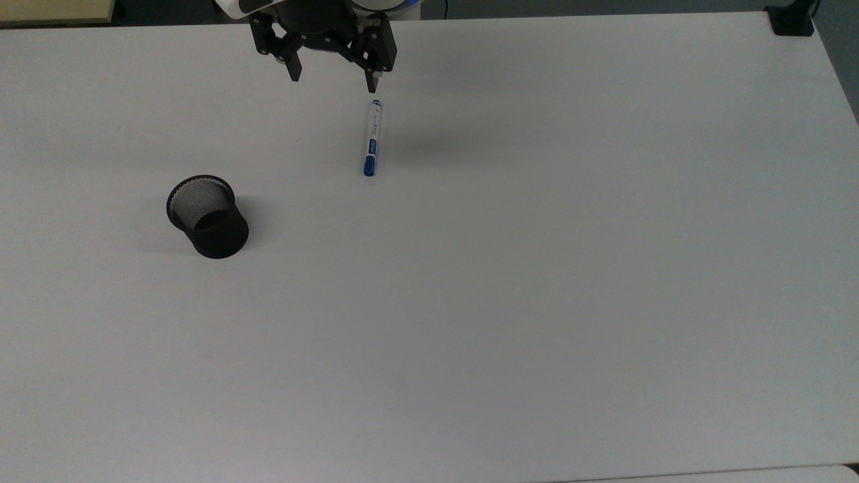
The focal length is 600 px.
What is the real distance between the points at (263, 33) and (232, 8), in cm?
13.0
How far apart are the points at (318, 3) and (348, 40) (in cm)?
7.4
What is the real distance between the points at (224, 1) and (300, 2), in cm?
7.0
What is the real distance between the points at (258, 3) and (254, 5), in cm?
0.4
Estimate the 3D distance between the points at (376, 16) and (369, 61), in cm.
5.3
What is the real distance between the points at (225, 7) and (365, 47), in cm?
18.1
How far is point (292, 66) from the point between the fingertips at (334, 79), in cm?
5.0
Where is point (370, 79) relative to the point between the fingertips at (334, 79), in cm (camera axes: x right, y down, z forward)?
4.4, 0.8, -3.1
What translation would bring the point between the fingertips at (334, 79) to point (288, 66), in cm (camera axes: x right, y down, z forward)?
-4.8, -0.8, -2.5
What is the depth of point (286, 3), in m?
0.54
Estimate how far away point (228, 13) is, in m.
0.50
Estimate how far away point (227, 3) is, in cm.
49.3
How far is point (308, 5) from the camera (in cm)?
54.0
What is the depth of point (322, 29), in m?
0.57
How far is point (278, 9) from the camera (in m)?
0.56
